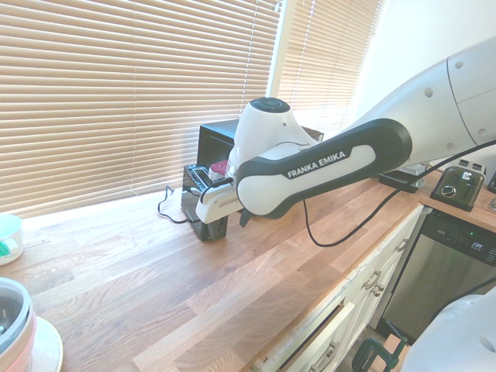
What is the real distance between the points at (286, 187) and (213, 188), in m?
0.193
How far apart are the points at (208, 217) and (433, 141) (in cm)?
40.6
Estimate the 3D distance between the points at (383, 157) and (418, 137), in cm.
4.2
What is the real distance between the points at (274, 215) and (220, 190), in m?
0.170
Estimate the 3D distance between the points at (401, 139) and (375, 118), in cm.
3.8
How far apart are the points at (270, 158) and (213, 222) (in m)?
0.263
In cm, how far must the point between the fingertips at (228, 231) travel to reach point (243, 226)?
4.1
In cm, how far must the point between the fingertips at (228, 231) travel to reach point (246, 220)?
5.0
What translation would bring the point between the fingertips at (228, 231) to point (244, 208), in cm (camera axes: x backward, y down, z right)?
0.9, -5.5, 3.9
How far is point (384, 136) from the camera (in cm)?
34.2
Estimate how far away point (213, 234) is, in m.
0.701
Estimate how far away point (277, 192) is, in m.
0.434
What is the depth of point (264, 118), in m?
0.499
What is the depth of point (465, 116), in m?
0.330
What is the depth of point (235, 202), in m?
0.639
